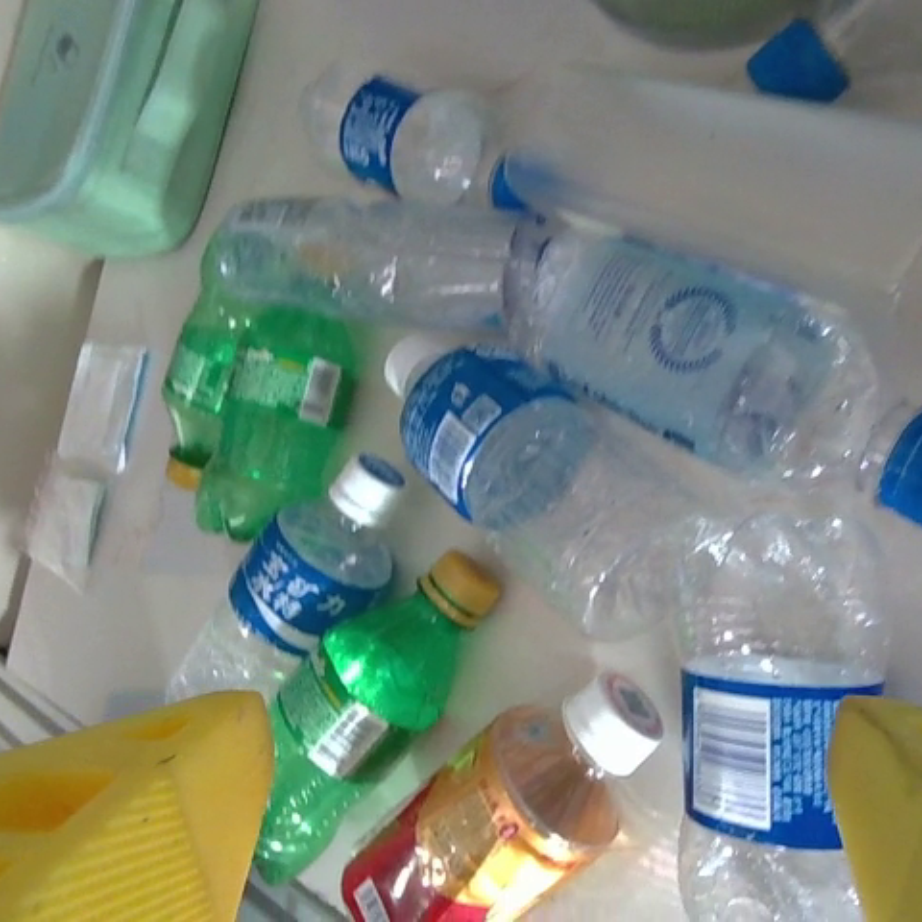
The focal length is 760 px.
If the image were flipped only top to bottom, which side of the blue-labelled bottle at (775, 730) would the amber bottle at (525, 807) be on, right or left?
left
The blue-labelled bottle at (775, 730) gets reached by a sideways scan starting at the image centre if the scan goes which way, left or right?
right
